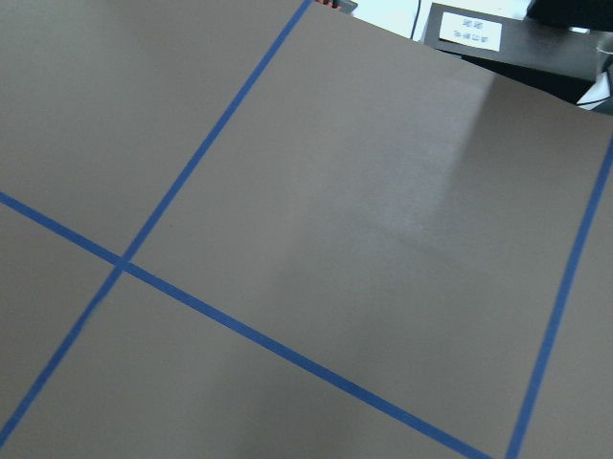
What depth does the camera see pixel (302,120) at, in centimeters?
=> about 50.5 centimeters
Which one's further back, pixel (79,312) or pixel (490,130)?
=> pixel (490,130)
What distance separates pixel (335,305) from pixel (92,428), in centimeters?
=> about 24.4 centimeters
Of pixel (51,113) and pixel (335,305), which sits deeper in the scene?
=> pixel (51,113)
Give me the range from the camera to pixel (92,428). Measure in centimeters.
=> about 39.0 centimeters
Estimate the distance that separates pixel (79,312) and pixel (302,120). Measure in centimeters.
=> about 30.7 centimeters
What distance is pixel (116,241) from the camera at, in centimeters?
=> about 45.2 centimeters
